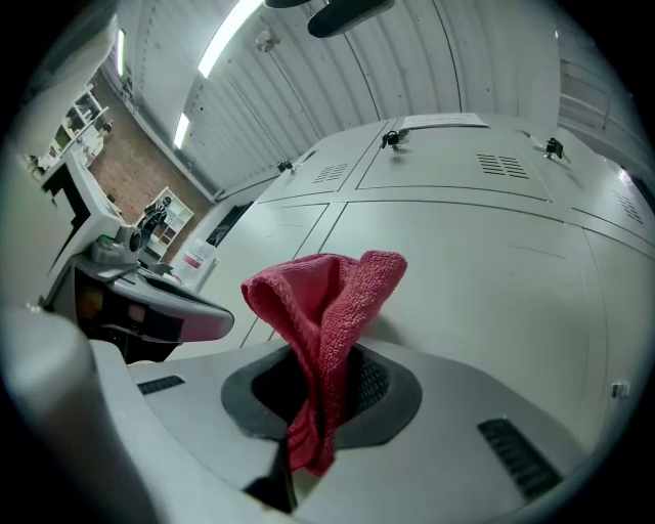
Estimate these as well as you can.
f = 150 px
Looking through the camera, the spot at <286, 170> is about 46.6 cm away.
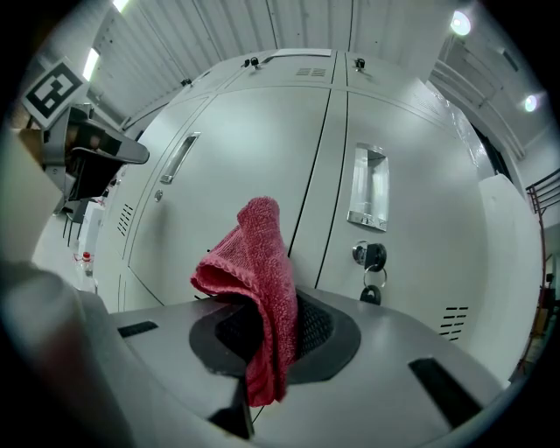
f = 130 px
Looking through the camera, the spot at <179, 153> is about 18.6 cm away.
